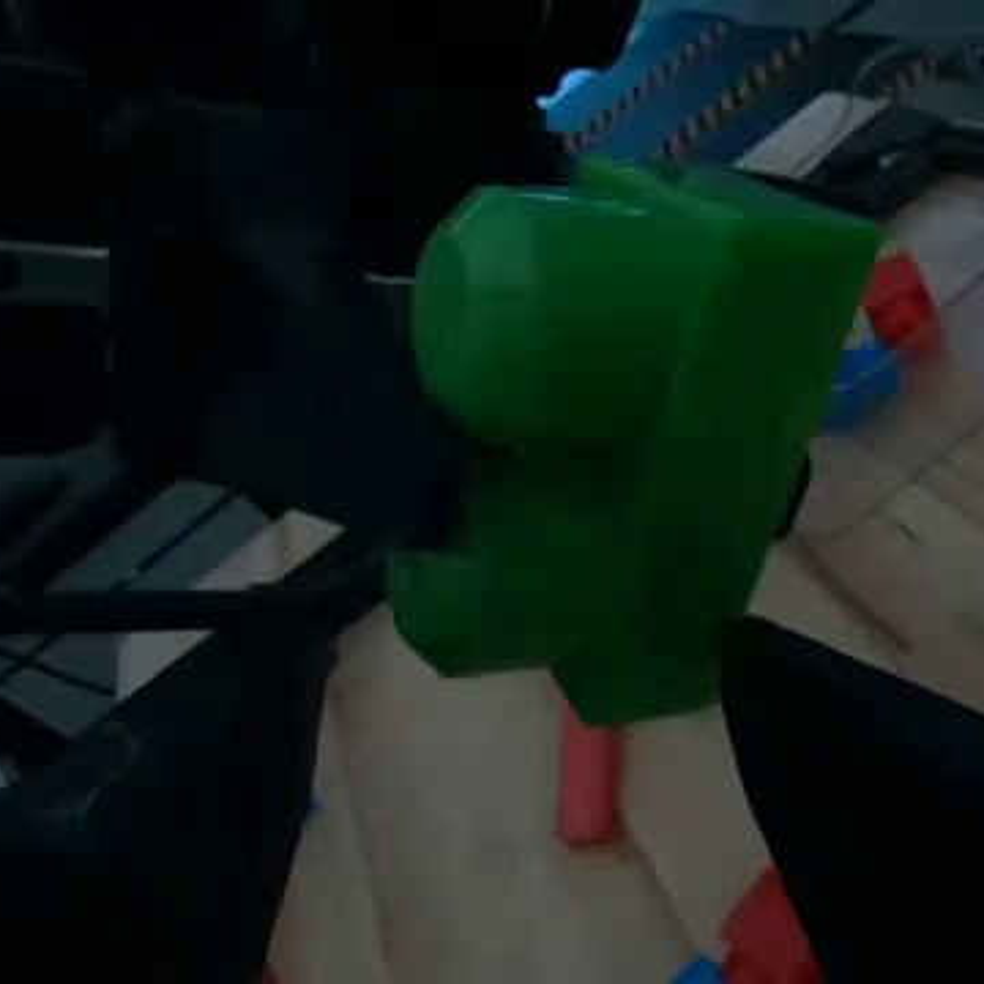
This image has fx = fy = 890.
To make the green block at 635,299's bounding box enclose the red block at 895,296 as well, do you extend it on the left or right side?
right
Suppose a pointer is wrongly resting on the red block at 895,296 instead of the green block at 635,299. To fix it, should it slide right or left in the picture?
left
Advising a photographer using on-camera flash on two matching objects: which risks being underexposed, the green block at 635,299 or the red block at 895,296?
the red block
